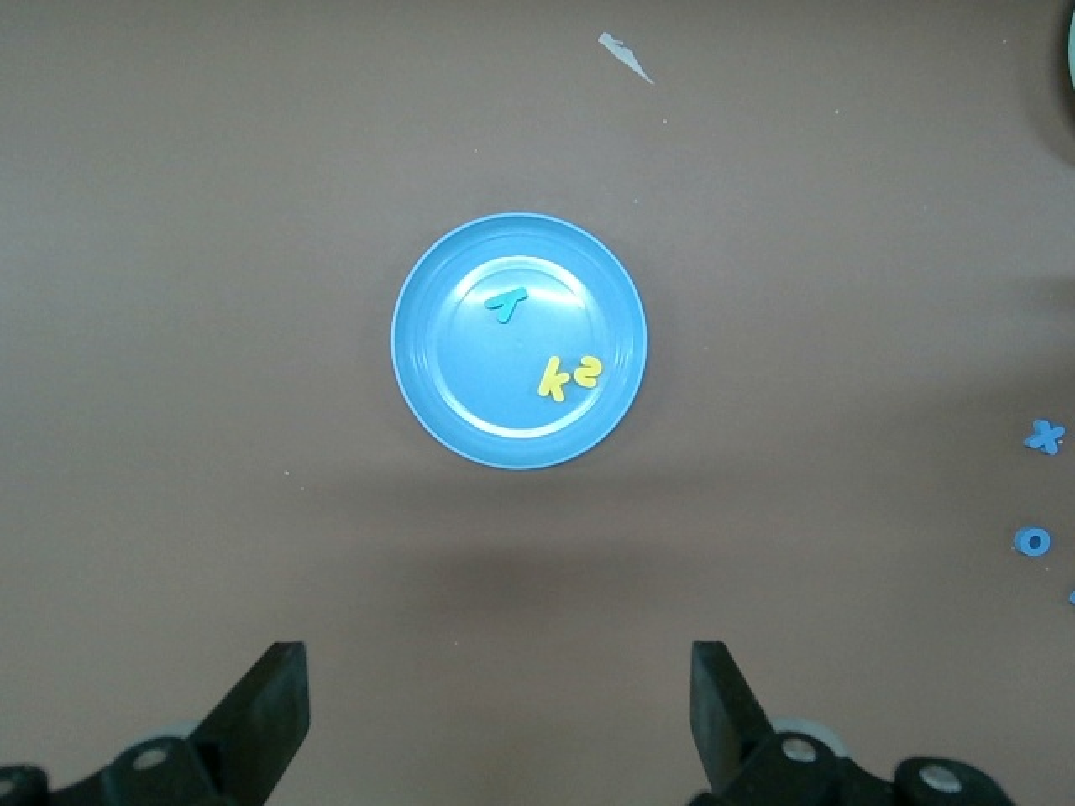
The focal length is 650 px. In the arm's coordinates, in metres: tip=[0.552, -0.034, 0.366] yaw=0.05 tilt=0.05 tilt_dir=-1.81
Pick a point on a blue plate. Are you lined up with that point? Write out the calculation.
Blue plate: pixel (521, 319)
Where the gripper would land: (536, 426)
Offset right in the image ≈ -0.011 m
Offset up in the image ≈ 0.086 m
Image right, in the arm's axes = (cos(yaw), sin(yaw)) = (cos(0.05), sin(0.05)) = (0.999, 0.050)
Image up, in the arm's axes = (-sin(yaw), cos(yaw)) = (-0.050, 0.999)
Move = offset right × image right + offset up × image up = -0.011 × (0.999, 0.050) + 0.086 × (-0.050, 0.999) = (-0.015, 0.085) m
Target = tip + move = (0.552, -0.034) + (-0.015, 0.085) = (0.537, 0.051) m
Distance to move = √((-0.015)² + 0.085²) = 0.086 m
Lined up (within 0.02 m)? 0.086 ≥ 0.02, so no
